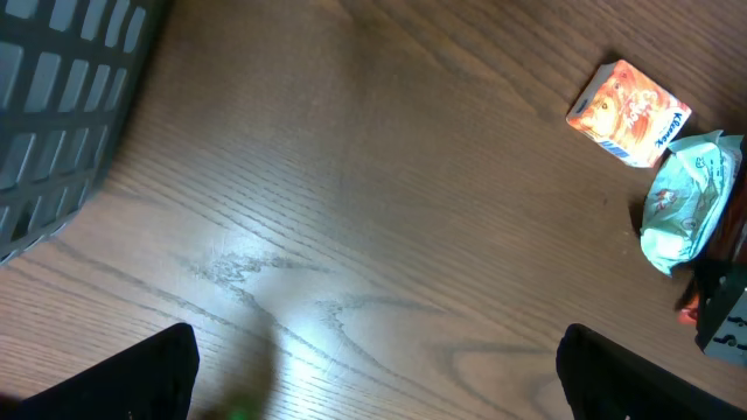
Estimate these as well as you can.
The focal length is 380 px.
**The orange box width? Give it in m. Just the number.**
0.074

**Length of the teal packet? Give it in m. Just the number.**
0.121

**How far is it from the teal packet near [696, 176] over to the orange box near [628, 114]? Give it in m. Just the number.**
0.086

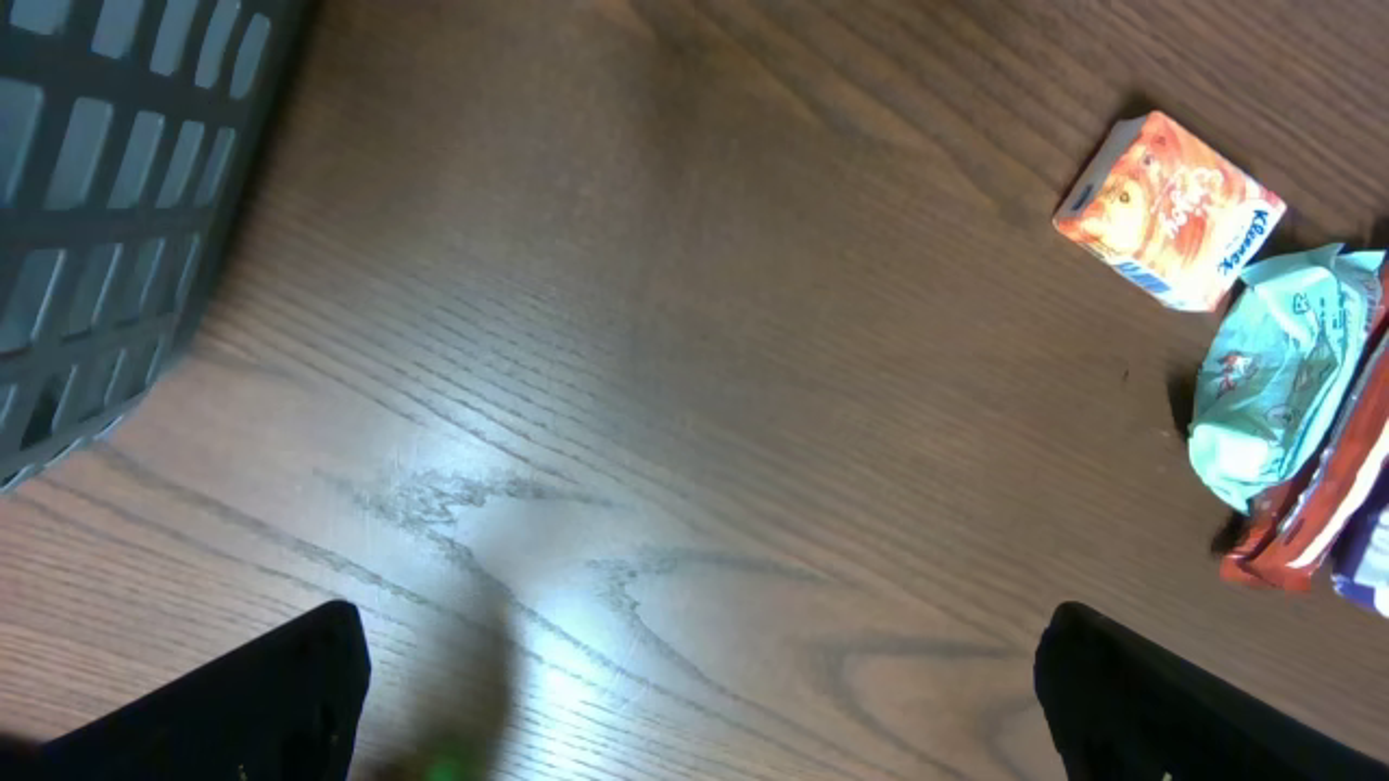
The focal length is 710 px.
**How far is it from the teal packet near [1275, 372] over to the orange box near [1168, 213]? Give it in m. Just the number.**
0.091

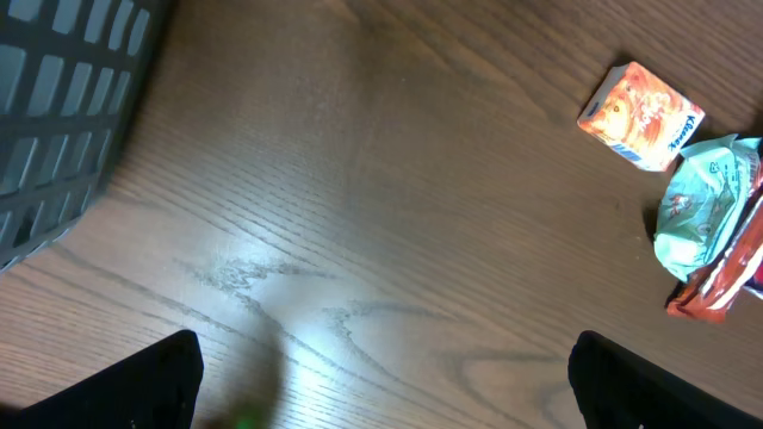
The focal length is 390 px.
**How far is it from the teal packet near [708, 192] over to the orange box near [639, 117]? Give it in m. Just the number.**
0.087

